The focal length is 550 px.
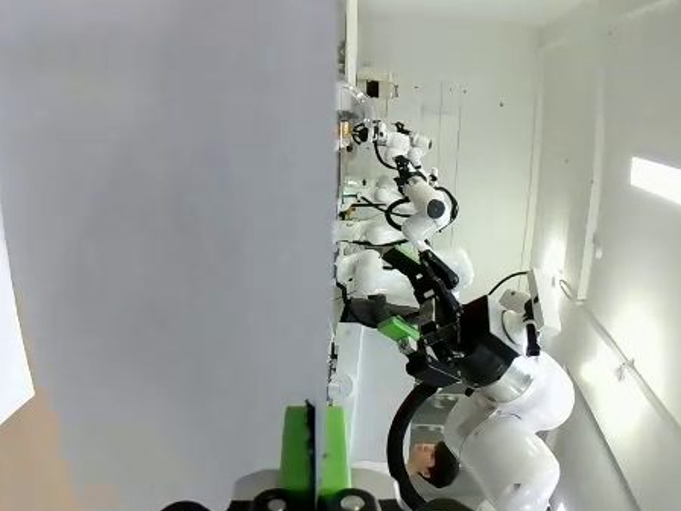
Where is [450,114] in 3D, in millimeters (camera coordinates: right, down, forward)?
(1004, -1267, 4796)

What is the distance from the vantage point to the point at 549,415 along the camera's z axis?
641mm

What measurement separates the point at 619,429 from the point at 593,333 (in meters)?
0.755

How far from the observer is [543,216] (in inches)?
187.03

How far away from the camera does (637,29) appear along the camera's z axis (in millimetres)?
2850

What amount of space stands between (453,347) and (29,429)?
416mm

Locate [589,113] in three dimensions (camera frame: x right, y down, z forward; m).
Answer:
(1.874, -1.064, 3.750)

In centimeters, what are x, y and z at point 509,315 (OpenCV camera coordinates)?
(18.6, 6.5, 58.0)

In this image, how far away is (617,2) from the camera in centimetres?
311.3

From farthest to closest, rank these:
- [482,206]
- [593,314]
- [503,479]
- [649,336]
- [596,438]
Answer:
1. [482,206]
2. [593,314]
3. [596,438]
4. [649,336]
5. [503,479]

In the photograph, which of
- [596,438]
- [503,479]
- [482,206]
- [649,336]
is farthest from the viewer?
[482,206]

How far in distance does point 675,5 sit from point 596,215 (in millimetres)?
1611

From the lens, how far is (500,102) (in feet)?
15.492

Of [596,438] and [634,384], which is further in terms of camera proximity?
[596,438]

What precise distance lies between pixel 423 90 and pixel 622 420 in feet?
10.569

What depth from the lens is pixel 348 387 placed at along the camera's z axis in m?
2.481

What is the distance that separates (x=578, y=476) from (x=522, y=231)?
7.795ft

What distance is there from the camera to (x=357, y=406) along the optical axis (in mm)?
2483

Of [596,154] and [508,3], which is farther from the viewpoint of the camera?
[508,3]

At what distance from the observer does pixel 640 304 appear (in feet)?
9.389

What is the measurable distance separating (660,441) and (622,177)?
5.435ft

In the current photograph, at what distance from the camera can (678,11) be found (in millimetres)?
2346

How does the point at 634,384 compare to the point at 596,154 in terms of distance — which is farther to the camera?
the point at 596,154
